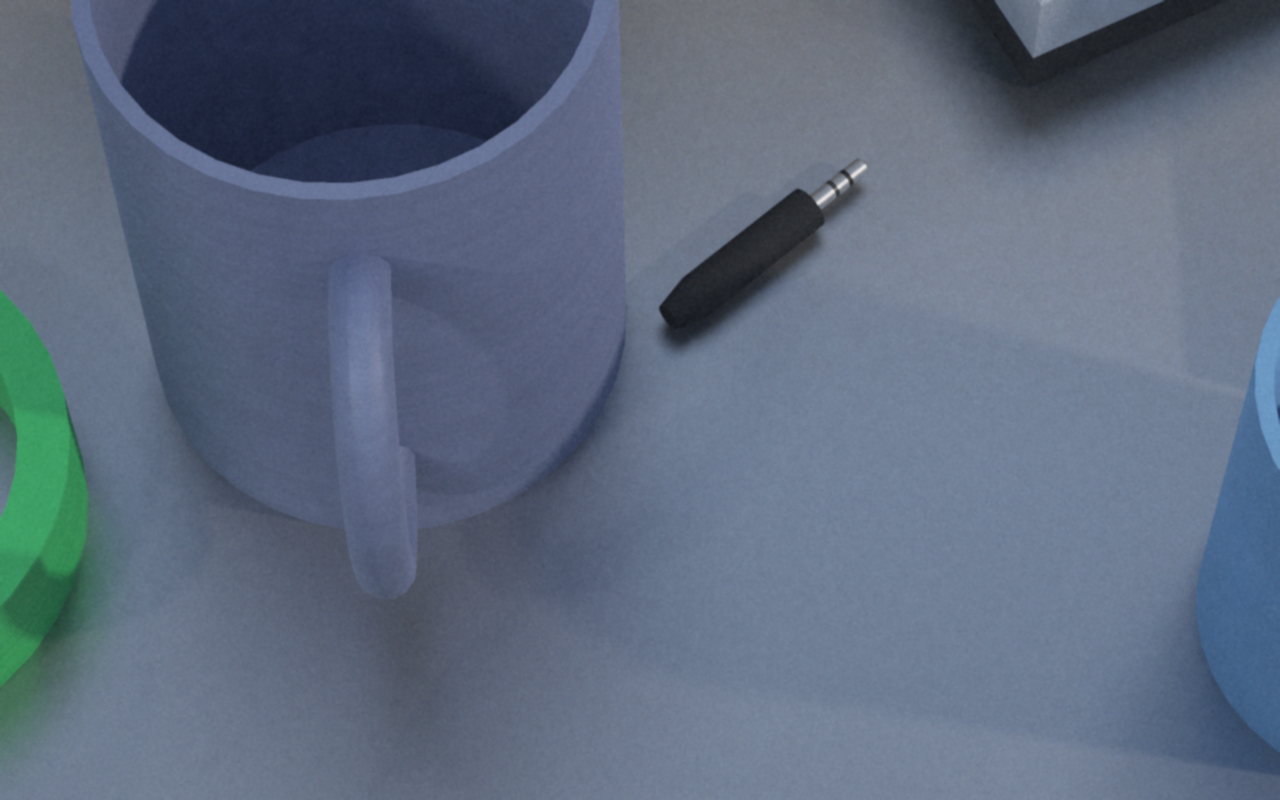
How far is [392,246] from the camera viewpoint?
60.6cm

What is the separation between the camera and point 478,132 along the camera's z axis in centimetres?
72.4

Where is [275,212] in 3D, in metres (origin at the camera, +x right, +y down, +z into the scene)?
(-0.056, -0.029, 0.598)

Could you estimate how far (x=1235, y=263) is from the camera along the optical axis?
71.6 cm

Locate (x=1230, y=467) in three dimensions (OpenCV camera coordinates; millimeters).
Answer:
(98, 11, 641)

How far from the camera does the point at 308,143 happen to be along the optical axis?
0.726 metres

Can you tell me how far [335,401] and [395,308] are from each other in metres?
0.028

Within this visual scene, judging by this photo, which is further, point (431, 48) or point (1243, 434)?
point (431, 48)

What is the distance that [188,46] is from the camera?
67.6cm

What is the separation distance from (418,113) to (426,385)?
0.093 metres

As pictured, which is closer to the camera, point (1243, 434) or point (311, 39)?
point (1243, 434)

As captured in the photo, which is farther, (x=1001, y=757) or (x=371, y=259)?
(x=1001, y=757)

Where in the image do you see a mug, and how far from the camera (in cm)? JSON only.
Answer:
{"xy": [371, 260], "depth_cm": 60.6}

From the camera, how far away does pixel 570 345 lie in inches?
26.21

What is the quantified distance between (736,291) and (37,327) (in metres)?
0.129

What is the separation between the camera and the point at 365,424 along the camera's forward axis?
0.599 metres

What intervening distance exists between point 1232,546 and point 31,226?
0.768 feet

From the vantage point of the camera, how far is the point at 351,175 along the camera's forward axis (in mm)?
722
